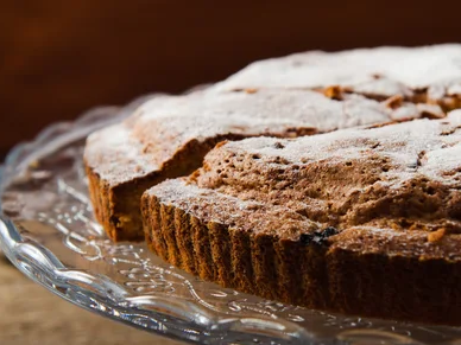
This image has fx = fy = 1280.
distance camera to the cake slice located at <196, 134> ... 42.9cm.
